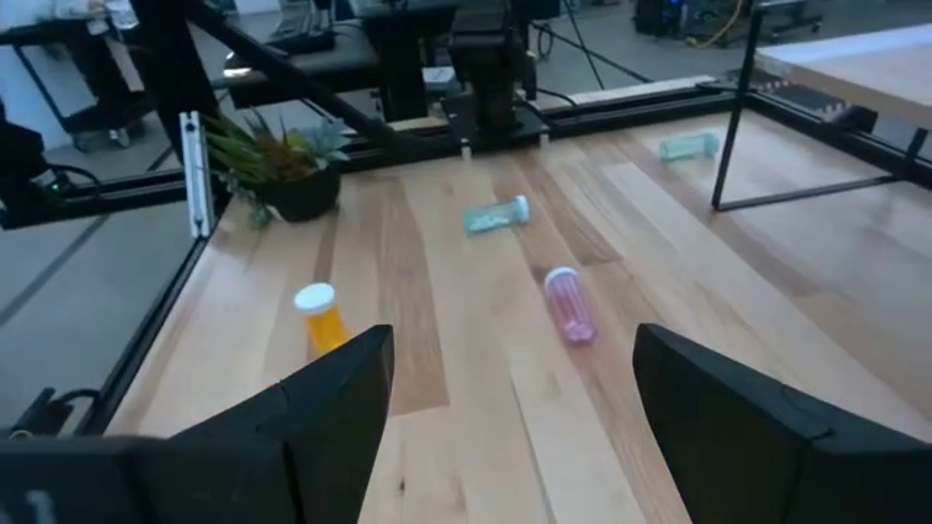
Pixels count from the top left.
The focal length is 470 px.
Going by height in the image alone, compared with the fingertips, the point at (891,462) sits lower.
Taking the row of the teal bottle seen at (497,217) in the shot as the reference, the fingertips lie below it.
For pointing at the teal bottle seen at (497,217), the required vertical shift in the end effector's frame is down.
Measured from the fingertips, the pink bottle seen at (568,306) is 10.3 inches away.
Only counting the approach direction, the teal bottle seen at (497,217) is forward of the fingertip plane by 14.4 inches.
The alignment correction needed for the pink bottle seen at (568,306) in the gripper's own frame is 2.5 inches to the right and 4.0 inches down.
